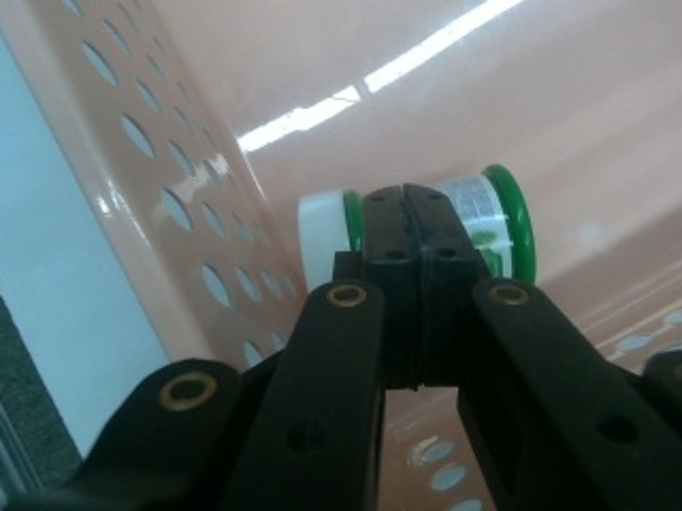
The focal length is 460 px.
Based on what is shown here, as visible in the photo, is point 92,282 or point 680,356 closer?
point 680,356

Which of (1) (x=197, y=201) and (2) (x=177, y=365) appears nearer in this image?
(2) (x=177, y=365)

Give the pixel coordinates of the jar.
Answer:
(491, 218)

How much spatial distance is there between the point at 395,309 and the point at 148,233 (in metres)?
0.045

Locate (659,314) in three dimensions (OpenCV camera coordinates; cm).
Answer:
(9.9, 1.8, 13.5)

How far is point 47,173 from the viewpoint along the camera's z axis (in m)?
0.159

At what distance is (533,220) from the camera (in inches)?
5.61

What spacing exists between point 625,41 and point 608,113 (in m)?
0.025

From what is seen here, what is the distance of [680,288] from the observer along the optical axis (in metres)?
0.137

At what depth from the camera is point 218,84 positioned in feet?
0.500

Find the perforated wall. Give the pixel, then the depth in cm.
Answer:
(150, 201), 8.0 cm

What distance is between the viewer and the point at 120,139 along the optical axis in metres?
0.080

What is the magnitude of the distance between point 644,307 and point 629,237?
0.023 m

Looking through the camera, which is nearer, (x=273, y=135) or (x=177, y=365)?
(x=177, y=365)

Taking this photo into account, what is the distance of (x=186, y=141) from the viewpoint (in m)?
0.114

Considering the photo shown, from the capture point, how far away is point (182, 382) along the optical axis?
0.063 metres

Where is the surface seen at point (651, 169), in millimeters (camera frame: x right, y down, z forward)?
(99, -28, 140)

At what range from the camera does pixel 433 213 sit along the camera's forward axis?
0.327 ft
